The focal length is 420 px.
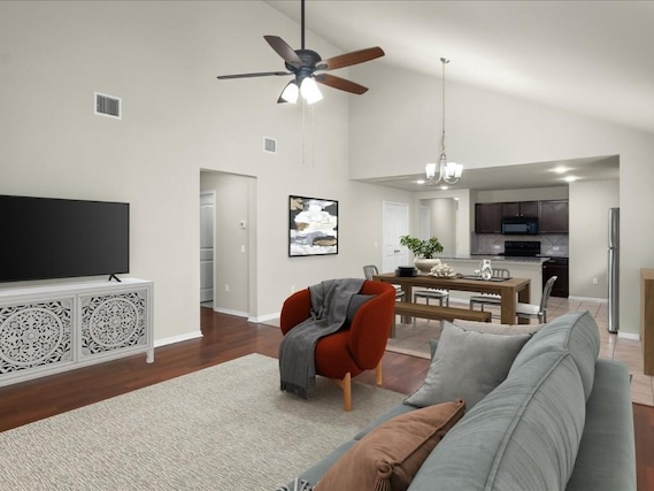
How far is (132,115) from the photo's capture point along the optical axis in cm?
448

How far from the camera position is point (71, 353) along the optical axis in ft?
11.7

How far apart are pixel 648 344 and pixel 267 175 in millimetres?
4834

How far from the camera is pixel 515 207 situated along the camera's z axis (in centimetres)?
909

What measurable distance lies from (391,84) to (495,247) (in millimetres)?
4647

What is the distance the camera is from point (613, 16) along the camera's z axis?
2.36 metres

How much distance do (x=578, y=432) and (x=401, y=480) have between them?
0.43 meters

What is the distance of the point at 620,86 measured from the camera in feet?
11.7

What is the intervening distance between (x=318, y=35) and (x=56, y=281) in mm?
5460

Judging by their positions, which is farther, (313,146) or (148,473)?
(313,146)

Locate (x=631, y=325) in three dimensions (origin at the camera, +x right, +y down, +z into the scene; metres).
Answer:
(3.71, 0.98, 5.17)

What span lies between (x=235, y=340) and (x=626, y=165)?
16.9ft

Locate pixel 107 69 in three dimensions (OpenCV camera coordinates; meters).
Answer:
(-2.28, -1.82, 4.25)

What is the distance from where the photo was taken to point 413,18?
3.99 m

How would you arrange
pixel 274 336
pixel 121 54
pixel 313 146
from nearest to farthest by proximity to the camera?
pixel 121 54, pixel 274 336, pixel 313 146

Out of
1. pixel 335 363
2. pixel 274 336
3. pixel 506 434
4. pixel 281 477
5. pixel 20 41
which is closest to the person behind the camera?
pixel 506 434

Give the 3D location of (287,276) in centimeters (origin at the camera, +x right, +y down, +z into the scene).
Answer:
(-63, 49, 659)

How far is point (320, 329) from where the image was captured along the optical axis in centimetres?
337

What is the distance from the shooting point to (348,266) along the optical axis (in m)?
7.87

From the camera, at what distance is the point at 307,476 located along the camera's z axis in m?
1.44

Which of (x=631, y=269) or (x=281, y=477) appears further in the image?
(x=631, y=269)

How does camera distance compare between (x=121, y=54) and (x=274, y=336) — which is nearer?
(x=121, y=54)

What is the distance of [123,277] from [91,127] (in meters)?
1.57
